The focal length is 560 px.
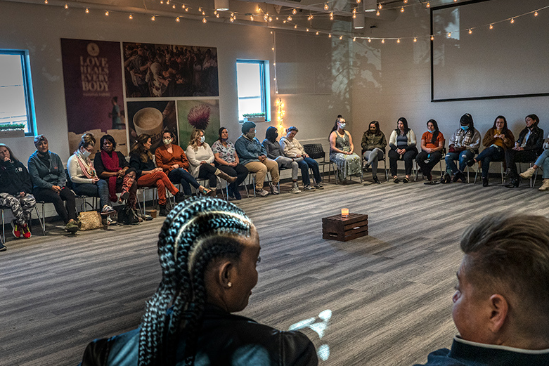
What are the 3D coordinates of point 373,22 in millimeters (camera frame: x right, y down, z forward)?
(2193, -3560, 12580)

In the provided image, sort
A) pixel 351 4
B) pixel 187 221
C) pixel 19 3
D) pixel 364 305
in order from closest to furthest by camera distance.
1. pixel 187 221
2. pixel 364 305
3. pixel 19 3
4. pixel 351 4

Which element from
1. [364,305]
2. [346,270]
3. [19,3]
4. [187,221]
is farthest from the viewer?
[19,3]

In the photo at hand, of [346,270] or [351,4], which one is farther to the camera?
[351,4]

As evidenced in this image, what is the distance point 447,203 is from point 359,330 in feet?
16.9

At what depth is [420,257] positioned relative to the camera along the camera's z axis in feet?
17.2

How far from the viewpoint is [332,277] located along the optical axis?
4.70m

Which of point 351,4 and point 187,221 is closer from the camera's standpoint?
point 187,221

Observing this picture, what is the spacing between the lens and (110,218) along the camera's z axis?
823cm

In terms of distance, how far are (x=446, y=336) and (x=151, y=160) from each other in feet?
20.6

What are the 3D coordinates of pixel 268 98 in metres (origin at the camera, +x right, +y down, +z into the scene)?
(-0.12, -1.72, 11.50)

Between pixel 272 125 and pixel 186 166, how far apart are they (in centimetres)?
300

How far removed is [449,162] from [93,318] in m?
8.38

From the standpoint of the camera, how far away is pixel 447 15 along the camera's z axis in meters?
11.4

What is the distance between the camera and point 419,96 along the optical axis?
1205 cm

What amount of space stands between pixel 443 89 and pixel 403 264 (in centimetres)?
749

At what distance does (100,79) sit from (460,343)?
8.48 meters

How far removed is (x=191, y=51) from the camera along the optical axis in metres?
9.94

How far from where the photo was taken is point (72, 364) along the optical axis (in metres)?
3.17

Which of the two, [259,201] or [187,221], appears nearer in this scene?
[187,221]

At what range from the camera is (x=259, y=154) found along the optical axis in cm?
1014

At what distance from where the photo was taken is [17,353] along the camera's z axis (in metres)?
3.34

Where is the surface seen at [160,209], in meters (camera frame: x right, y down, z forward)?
(-1.80, 0.42, 8.73)
